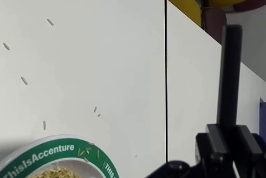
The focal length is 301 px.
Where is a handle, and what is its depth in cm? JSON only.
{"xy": [230, 76], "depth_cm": 16.1}
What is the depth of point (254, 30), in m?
1.85
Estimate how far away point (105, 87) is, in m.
0.37
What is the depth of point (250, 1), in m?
1.70
